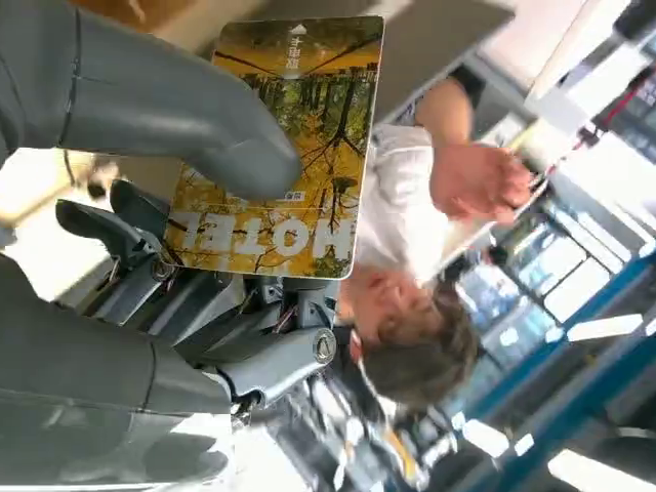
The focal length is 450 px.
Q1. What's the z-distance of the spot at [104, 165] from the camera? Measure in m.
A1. 0.518 m.

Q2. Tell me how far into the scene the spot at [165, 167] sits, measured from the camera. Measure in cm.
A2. 40.4 cm.

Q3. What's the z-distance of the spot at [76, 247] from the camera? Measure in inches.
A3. 23.7 in.

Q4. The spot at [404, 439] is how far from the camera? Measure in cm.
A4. 205.8 cm.

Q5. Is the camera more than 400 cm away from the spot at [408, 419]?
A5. No.

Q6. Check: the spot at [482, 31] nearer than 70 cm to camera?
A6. Yes.

